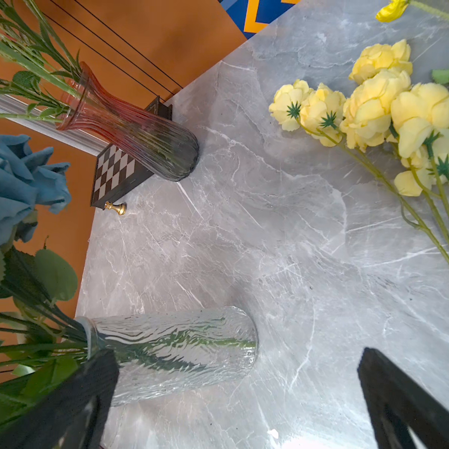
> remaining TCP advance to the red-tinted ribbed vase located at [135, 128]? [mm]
371 millimetres
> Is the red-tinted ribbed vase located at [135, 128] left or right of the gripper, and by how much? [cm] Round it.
left by 17 centimetres
